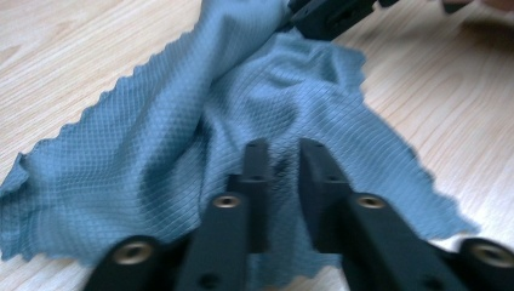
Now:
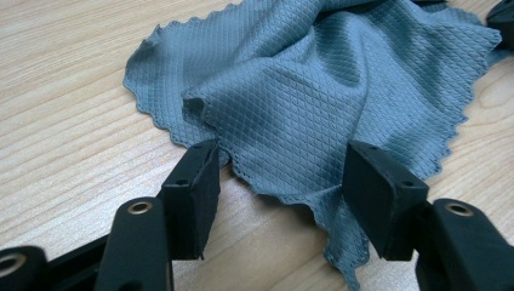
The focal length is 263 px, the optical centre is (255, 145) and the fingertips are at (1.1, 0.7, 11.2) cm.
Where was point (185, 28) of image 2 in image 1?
[57, 143]
